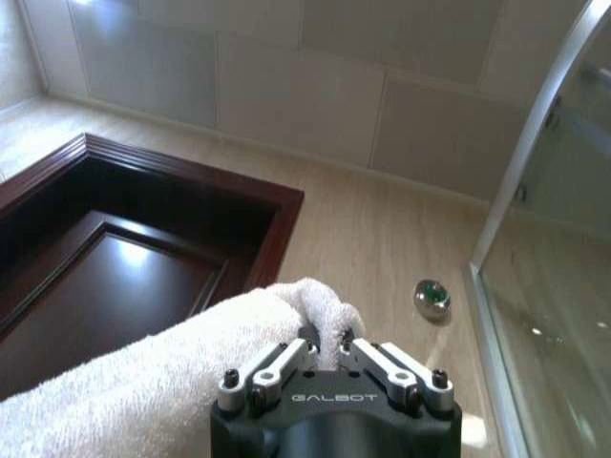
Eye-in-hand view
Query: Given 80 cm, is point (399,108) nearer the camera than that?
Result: no
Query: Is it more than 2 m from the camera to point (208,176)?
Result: no
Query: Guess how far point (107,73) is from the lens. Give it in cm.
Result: That's 124.4 cm.
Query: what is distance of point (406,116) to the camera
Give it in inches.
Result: Looks like 41.7 in.
